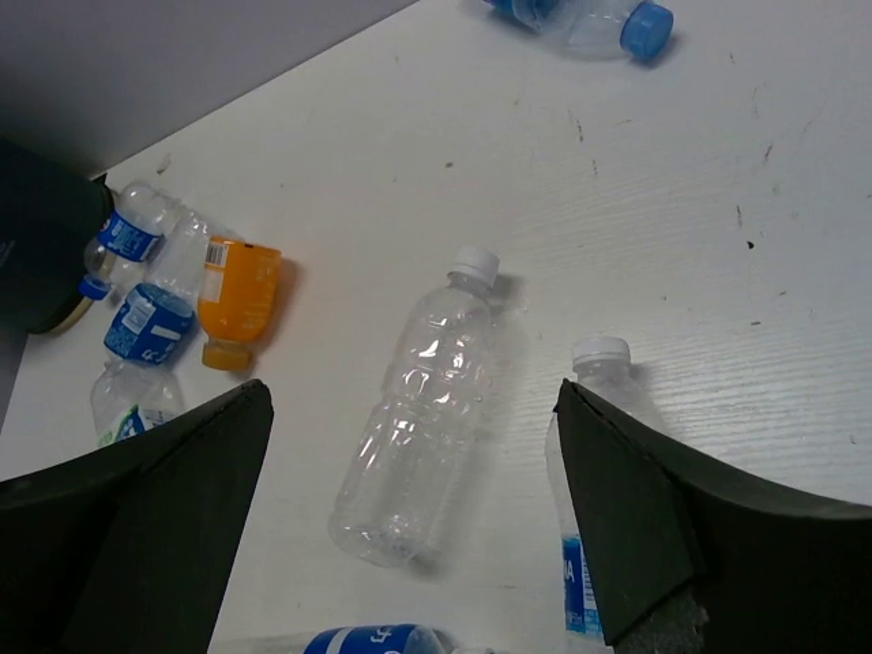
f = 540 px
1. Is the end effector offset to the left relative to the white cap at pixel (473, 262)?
yes
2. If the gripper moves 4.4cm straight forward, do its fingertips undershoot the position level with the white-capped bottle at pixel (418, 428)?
yes
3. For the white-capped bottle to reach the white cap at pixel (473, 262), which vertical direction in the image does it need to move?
up
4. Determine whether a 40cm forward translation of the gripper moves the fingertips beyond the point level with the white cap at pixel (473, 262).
yes
